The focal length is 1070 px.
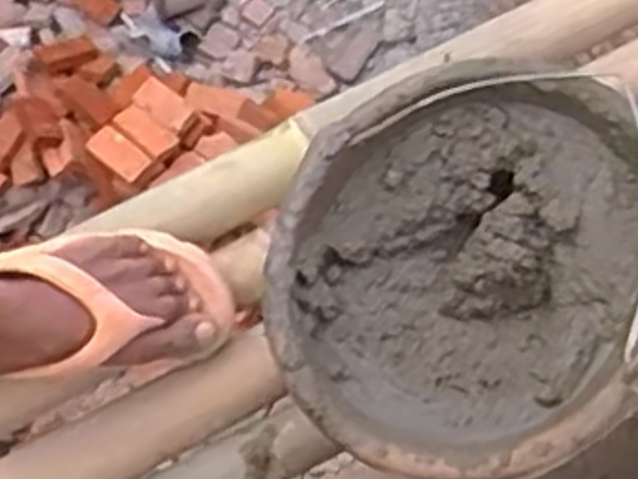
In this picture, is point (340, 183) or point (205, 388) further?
point (205, 388)

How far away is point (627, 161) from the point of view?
2.423 feet

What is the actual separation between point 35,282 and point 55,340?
4.7cm

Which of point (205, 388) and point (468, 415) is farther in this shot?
point (205, 388)

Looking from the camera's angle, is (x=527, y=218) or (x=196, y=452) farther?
(x=196, y=452)

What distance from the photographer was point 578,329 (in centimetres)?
75.0

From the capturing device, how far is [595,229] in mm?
750

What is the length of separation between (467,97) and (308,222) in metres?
0.144

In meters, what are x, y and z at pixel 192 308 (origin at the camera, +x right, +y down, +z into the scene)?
(-0.098, 0.053, 0.869)

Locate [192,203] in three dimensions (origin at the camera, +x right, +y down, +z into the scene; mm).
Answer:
(-107, -31, 933)

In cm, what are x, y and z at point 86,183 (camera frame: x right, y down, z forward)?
(-60.7, -15.0, 290.0)

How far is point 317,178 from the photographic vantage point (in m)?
0.719

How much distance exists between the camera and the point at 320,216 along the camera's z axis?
73.9cm

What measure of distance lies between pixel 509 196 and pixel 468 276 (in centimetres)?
6.3

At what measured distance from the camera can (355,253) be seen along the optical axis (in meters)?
0.758

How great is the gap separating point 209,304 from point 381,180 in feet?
0.637

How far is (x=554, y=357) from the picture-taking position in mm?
745

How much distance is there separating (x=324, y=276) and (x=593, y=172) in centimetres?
20.4

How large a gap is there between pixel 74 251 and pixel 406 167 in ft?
0.924

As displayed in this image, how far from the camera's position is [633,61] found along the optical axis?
0.947 meters

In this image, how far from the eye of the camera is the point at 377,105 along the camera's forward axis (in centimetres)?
73.1
